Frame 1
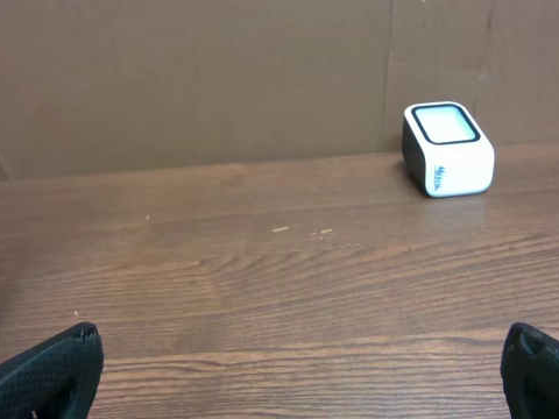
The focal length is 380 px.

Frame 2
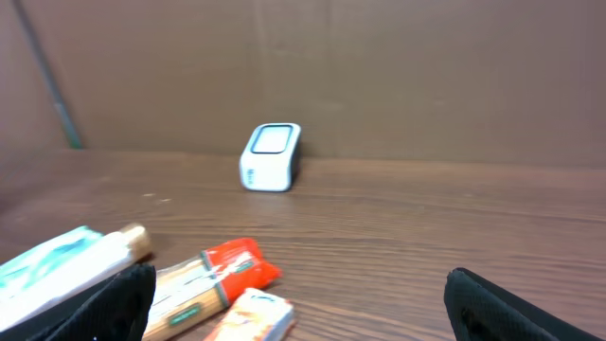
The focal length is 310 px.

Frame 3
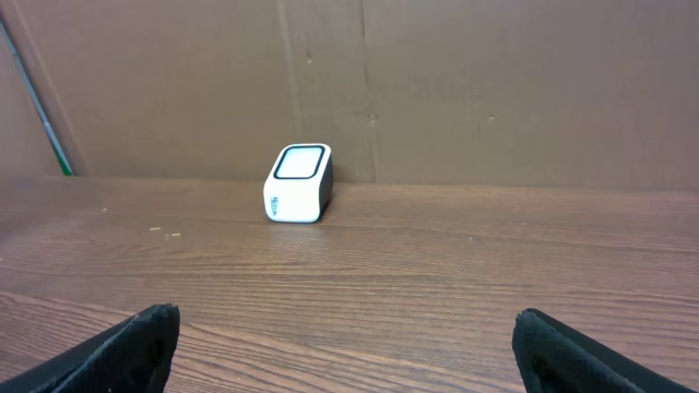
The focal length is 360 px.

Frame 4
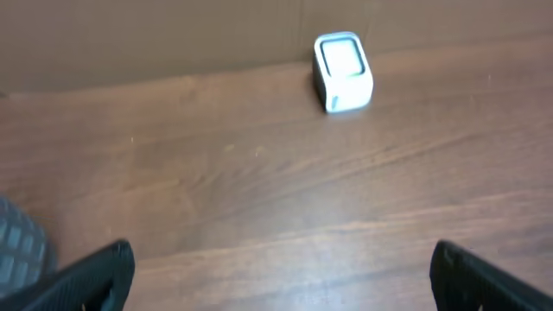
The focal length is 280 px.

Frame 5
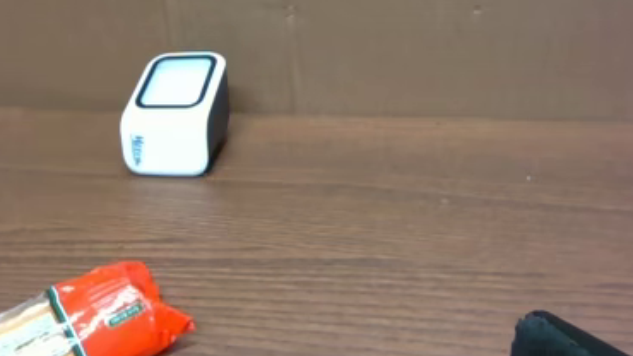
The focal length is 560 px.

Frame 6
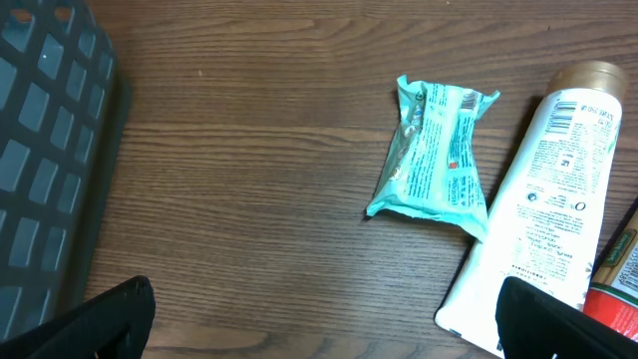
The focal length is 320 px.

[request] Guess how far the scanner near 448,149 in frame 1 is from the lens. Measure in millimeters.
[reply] Roughly 455 millimetres.
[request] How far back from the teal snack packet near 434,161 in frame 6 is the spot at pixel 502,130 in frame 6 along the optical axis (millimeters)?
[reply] Close to 37 millimetres.
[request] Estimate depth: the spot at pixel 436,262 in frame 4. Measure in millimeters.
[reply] Around 86 millimetres.
